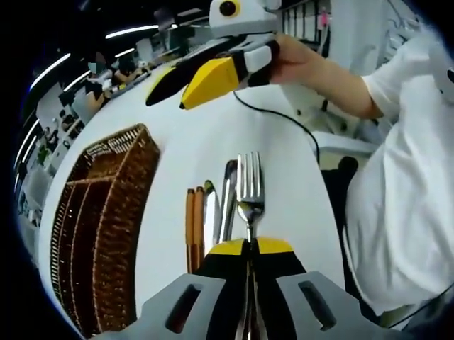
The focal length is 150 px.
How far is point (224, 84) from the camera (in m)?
0.094
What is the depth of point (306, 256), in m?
0.110
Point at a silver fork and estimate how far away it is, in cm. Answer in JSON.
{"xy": [250, 176], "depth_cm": 15.6}
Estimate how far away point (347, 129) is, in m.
1.121
